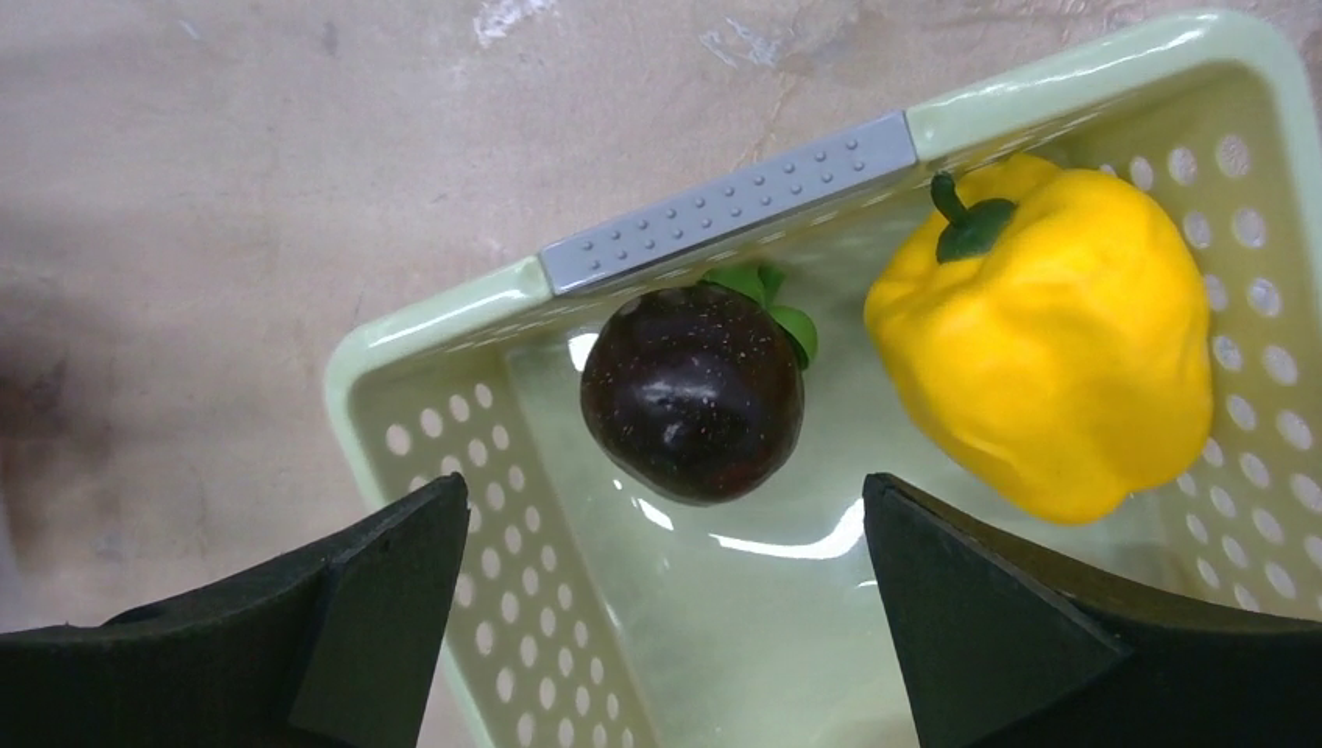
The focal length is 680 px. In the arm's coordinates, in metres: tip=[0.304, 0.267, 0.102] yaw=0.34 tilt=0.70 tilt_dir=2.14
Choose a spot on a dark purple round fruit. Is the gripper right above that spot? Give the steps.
Dark purple round fruit: pixel (691, 390)
Spot straight below the gripper: (686, 470)
Offset right in the picture ≈ 0.001 m
Offset up in the picture ≈ 0.022 m
Picture right, in the arm's axes = (cos(yaw), sin(yaw)) = (cos(0.34), sin(0.34)) = (0.943, 0.333)
Picture up, in the arm's axes = (-sin(yaw), cos(yaw)) = (-0.333, 0.943)
Move = offset right × picture right + offset up × picture up = 0.001 × (0.943, 0.333) + 0.022 × (-0.333, 0.943) = (-0.006, 0.021) m
Goal = tip + move = (0.304, 0.267) + (-0.006, 0.021) = (0.298, 0.288) m
Distance to move = √((-0.006)² + 0.021²) = 0.022 m
Lined up (within 0.02 m)? 0.022 ≥ 0.02, so no
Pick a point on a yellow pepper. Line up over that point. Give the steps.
Yellow pepper: pixel (1034, 310)
Spot straight below the gripper: (686, 470)
Offset right in the picture ≈ 0.077 m
Offset up in the picture ≈ 0.042 m
Picture right, in the arm's axes = (cos(yaw), sin(yaw)) = (cos(0.34), sin(0.34)) = (0.943, 0.333)
Picture up, in the arm's axes = (-sin(yaw), cos(yaw)) = (-0.333, 0.943)
Move = offset right × picture right + offset up × picture up = 0.077 × (0.943, 0.333) + 0.042 × (-0.333, 0.943) = (0.059, 0.065) m
Goal = tip + move = (0.304, 0.267) + (0.059, 0.065) = (0.363, 0.332) m
Distance to move = √(0.059² + 0.065²) = 0.088 m
Already lined up (within 0.02 m)? 0.088 ≥ 0.02, so no
